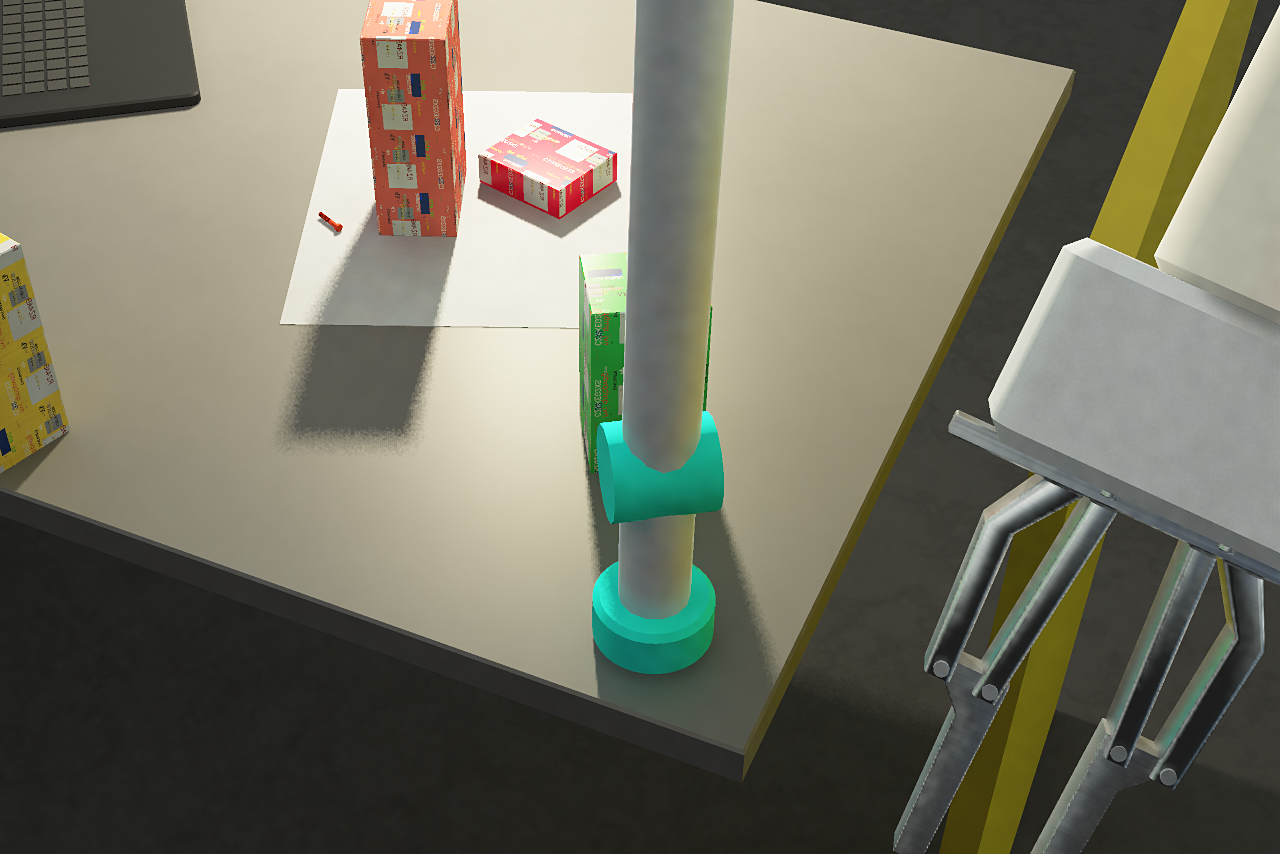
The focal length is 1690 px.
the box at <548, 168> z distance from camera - 1.37 metres
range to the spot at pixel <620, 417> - 1.11 metres
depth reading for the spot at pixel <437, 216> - 1.33 metres
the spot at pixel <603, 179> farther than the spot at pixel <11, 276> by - 0.33 metres
